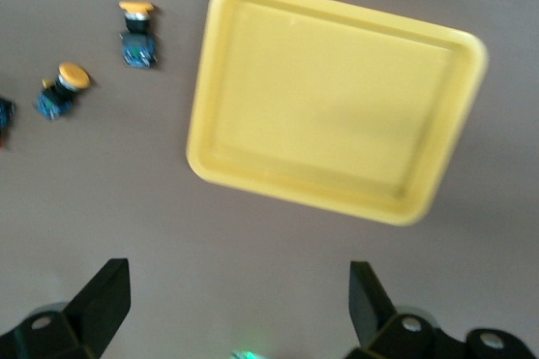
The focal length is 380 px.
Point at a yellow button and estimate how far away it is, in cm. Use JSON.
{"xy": [71, 72], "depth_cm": 49.8}
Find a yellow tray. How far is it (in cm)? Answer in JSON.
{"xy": [331, 105], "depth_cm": 49.9}
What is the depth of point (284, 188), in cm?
52.7
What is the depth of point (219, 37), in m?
0.46
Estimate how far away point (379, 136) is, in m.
0.51
